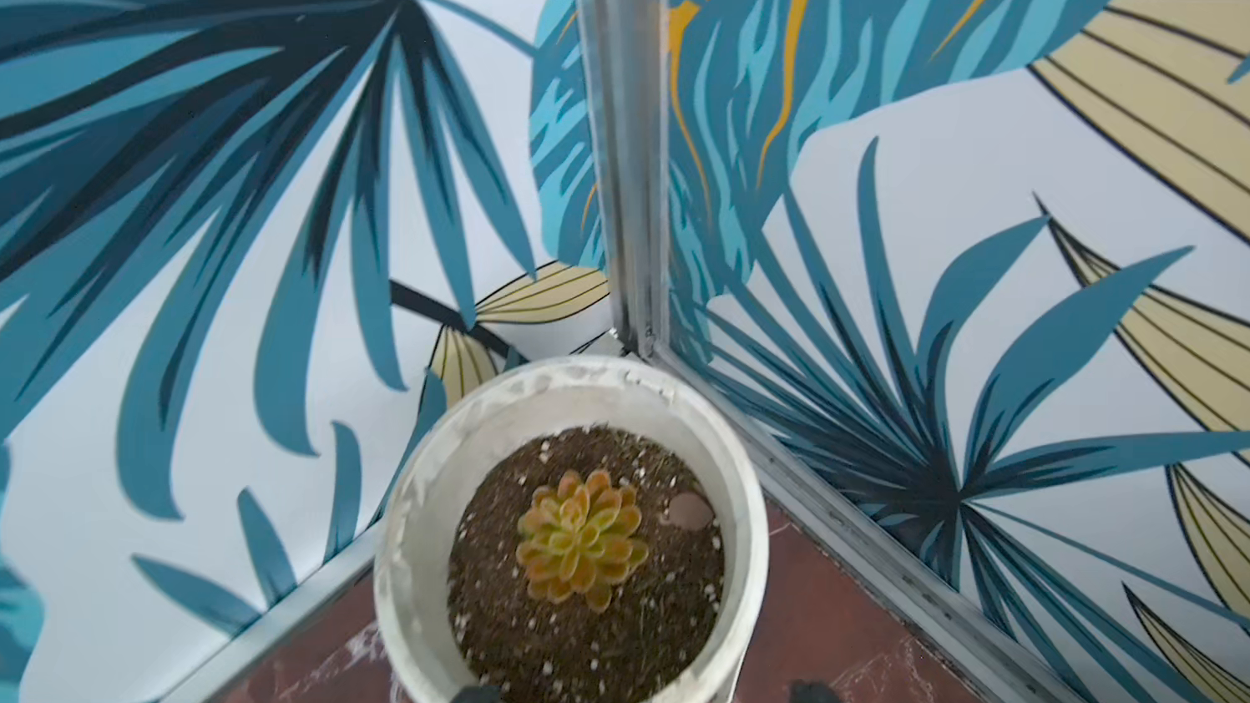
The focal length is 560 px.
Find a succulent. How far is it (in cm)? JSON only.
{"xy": [582, 553], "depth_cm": 27.0}
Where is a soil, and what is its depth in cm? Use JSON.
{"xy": [577, 664], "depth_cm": 26.0}
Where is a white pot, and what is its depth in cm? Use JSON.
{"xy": [565, 392], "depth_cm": 29.7}
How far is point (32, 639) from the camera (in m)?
0.28
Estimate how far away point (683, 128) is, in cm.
34.5
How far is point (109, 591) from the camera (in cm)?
29.6
